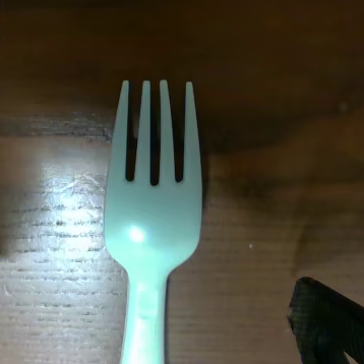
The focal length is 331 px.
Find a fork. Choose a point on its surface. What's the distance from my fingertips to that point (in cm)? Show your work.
Where the fingertips would meet: at (133, 300), depth ≈ 9.5 cm
Fork: at (150, 201), depth ≈ 8.6 cm
Forward = object depth − fingertip depth = 8.6 − 9.5 = -0.9 cm
Right of the fingertips ≈ 0.5 cm
Down from the fingertips ≈ -2.9 cm
Distance = √(forward² + right² + down²) = √((-0.9)² + 0.5² + (-2.9)²) = 3.1 cm
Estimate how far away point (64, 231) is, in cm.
10.2
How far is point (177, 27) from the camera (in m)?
0.076
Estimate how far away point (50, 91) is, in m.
0.083
